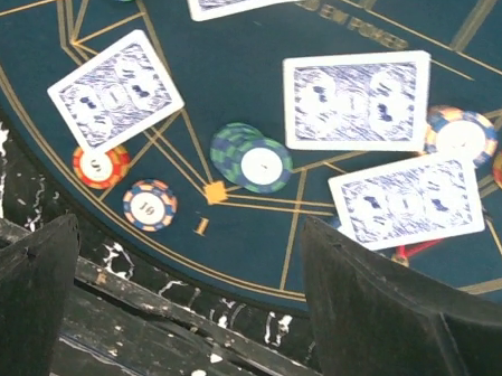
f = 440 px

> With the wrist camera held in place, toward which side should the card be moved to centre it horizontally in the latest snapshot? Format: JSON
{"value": "right"}
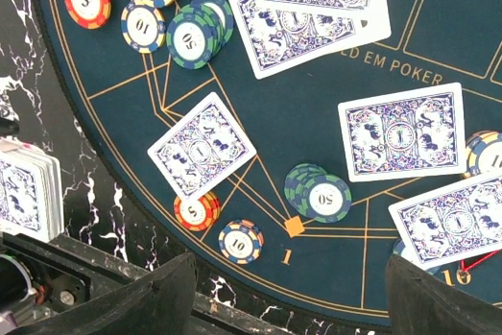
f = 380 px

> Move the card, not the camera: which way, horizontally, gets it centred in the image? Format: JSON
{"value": "left"}
